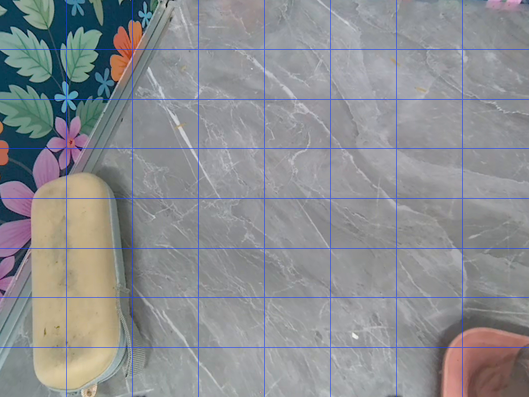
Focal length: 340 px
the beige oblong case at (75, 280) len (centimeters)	17.7
